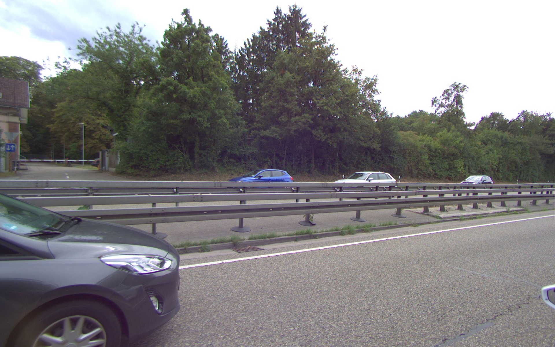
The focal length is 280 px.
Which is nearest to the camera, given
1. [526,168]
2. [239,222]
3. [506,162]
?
[239,222]

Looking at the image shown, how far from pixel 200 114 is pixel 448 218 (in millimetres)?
16050

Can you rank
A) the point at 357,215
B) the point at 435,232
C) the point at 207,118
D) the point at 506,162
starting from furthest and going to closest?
the point at 506,162 > the point at 207,118 > the point at 357,215 > the point at 435,232

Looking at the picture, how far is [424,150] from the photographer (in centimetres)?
4023

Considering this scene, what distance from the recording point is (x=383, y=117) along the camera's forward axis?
34400 mm

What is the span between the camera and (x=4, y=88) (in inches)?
1295

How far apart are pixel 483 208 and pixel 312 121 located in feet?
54.7

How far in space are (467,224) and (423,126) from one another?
71.8m

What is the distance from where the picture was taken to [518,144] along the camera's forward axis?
5275 cm

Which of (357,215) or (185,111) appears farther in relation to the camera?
(185,111)

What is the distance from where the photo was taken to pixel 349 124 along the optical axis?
2768 centimetres

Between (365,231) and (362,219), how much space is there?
103cm

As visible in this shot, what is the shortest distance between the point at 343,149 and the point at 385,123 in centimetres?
685

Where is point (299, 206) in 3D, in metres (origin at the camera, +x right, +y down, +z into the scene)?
(0.53, 0.79, 7.50)

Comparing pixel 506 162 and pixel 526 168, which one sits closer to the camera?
pixel 506 162

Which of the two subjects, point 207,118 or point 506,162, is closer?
point 207,118

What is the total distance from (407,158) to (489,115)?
50.6 m

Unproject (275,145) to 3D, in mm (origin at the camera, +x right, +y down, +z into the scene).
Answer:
(-403, -2796, 27632)

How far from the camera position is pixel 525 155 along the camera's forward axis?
2068 inches

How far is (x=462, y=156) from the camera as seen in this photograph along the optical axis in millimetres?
46697

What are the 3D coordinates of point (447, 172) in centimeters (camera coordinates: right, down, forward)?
(2551, -50, 4330)

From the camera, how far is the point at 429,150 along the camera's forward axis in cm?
4250

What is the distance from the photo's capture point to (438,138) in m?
44.9
